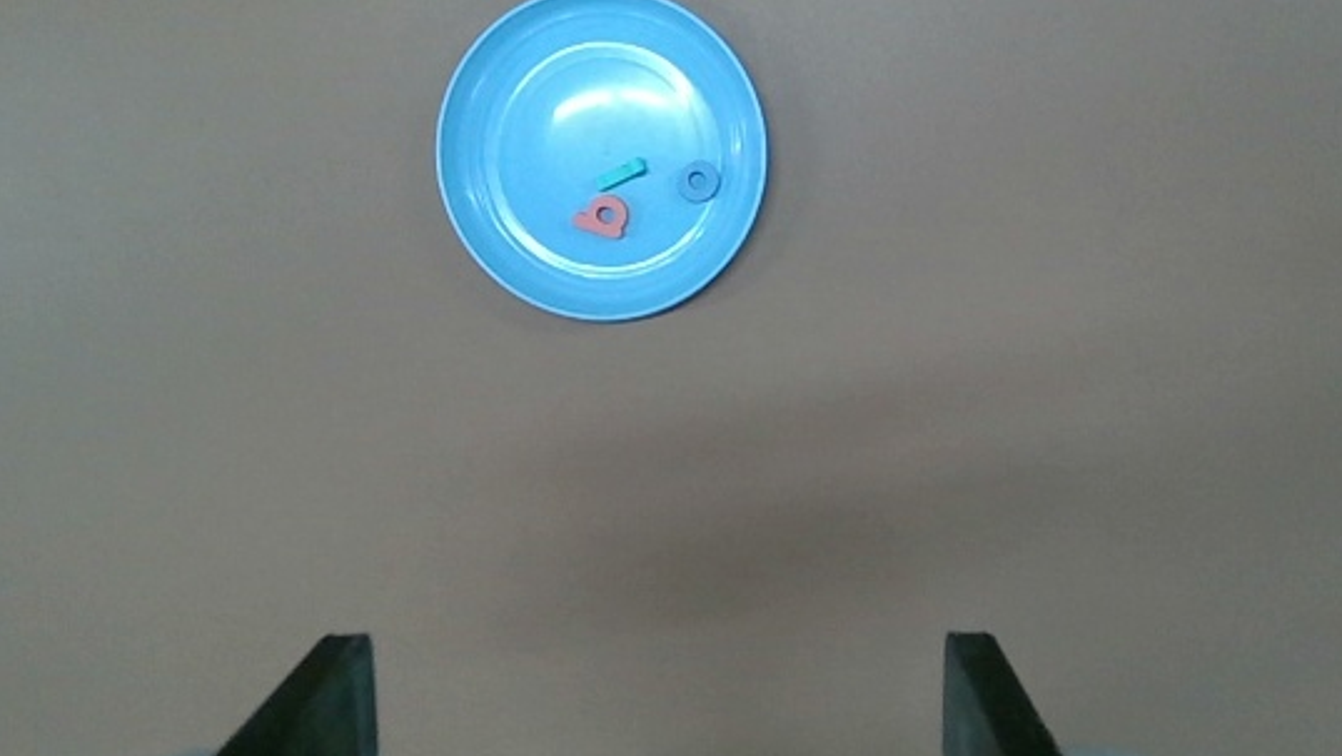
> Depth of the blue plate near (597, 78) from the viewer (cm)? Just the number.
58.9
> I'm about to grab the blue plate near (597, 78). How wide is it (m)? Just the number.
0.200
